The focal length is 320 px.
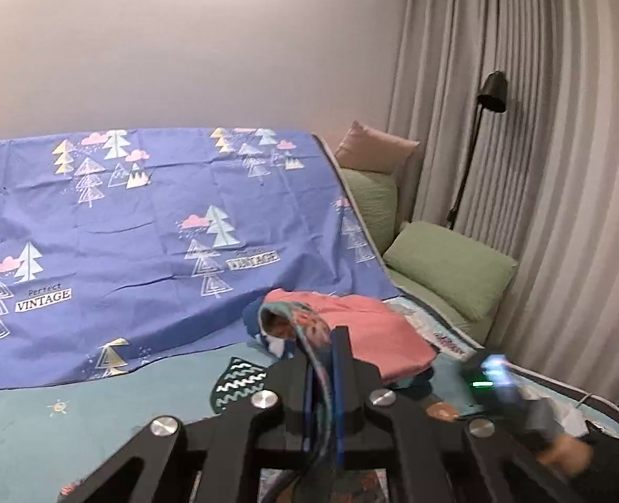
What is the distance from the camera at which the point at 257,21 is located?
1.049 meters

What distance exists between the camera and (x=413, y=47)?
1.395 meters

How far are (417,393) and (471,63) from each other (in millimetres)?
1398

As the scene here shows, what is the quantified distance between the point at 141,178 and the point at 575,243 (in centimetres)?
157.1

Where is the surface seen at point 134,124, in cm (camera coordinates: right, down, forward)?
(-63.2, -45.7, 97.0)

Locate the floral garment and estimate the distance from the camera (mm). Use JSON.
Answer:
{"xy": [320, 331], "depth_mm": 119}

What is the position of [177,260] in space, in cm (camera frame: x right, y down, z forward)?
(-34.3, 2.3, 78.7)

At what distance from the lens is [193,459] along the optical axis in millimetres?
63

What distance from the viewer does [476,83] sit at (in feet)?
3.750

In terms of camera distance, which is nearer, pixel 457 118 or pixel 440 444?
pixel 440 444

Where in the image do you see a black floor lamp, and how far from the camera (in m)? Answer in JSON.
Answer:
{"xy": [493, 92], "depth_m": 0.926}

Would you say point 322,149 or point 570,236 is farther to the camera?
point 322,149

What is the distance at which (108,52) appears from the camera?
31.46 inches

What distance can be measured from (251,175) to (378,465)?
110.4cm

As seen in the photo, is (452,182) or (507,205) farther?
(452,182)

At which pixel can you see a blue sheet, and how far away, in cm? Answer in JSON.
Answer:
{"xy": [126, 250], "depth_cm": 74.6}

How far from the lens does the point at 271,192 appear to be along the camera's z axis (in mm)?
1105

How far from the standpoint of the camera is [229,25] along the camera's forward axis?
1.000 metres

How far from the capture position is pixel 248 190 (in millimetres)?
1066

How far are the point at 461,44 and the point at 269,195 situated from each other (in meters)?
1.152
